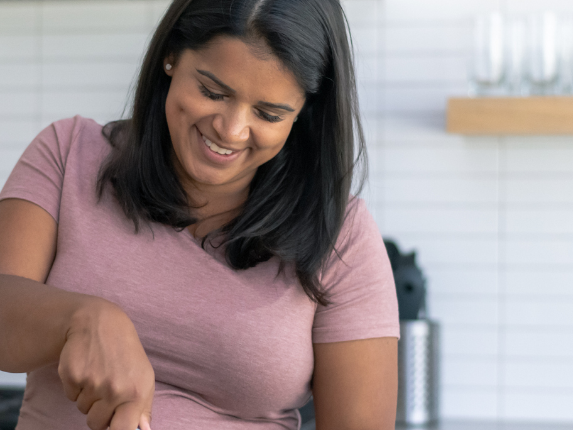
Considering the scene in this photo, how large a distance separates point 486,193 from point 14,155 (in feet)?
3.45

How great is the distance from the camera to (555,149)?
2783mm

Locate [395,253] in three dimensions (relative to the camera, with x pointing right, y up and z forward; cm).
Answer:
(22, -8, 265)

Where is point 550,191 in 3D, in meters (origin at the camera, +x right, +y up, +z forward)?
(0.55, 0.05, 2.78)

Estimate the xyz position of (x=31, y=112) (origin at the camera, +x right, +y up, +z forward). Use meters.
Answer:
(-0.58, 0.24, 2.91)

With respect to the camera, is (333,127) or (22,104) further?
(22,104)

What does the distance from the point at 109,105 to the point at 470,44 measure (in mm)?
805

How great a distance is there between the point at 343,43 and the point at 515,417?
1526 millimetres

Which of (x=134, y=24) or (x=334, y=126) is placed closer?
(x=334, y=126)

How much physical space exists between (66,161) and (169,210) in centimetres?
14

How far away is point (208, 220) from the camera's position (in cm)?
150

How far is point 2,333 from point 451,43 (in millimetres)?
1739

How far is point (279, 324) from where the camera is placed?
1433 millimetres

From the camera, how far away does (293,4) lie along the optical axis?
137 centimetres

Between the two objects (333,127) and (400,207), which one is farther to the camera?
(400,207)

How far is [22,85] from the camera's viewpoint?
2.91 m

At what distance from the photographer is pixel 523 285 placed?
2.78m

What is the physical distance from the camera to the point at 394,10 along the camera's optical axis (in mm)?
2820

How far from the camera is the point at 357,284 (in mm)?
1476

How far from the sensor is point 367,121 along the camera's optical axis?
9.25 feet

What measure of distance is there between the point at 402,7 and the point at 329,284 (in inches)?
57.7
